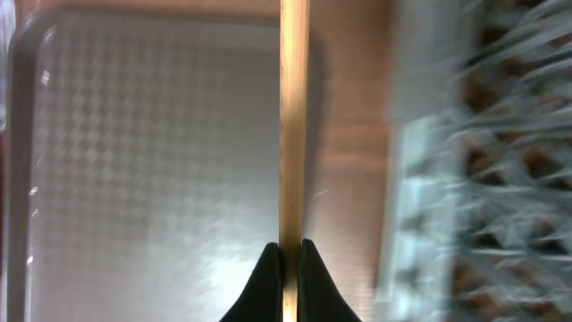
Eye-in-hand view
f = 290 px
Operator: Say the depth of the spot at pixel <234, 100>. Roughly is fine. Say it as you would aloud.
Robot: Twenty-seven centimetres.
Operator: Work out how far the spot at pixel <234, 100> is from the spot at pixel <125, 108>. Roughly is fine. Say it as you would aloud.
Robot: Eleven centimetres.
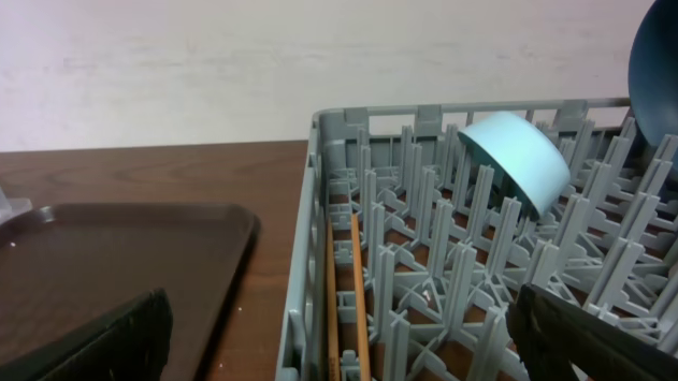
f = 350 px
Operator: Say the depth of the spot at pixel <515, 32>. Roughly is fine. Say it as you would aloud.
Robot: Fifty-three centimetres.
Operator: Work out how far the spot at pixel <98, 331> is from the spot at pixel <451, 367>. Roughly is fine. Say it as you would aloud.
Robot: Twenty-four centimetres.
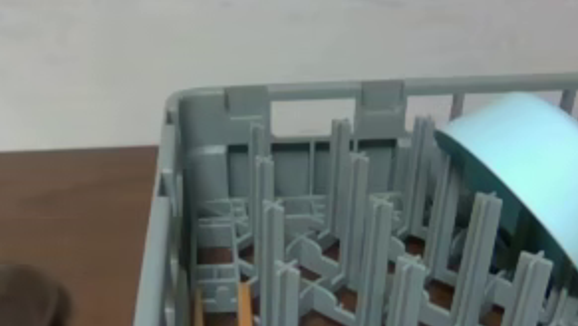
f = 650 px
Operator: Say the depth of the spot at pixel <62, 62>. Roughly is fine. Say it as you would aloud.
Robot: Fifty-seven centimetres.
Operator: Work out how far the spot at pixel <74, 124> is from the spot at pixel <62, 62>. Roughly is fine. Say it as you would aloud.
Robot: Six centimetres.
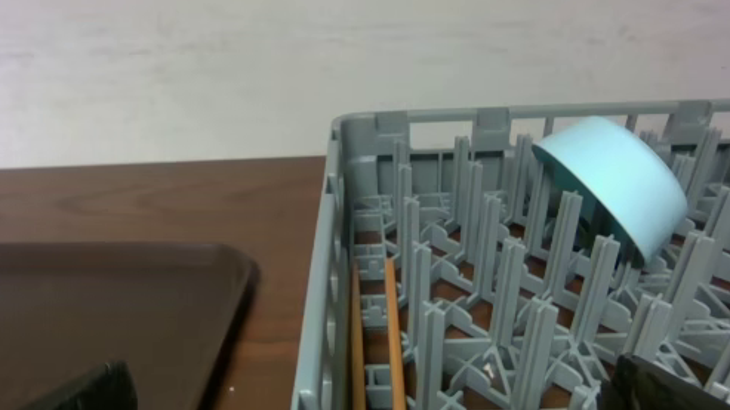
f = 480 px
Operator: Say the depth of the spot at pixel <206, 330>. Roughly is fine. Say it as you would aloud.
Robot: Thirty-five centimetres.
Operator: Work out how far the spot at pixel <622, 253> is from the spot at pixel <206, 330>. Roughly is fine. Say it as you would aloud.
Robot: Thirty-one centimetres.
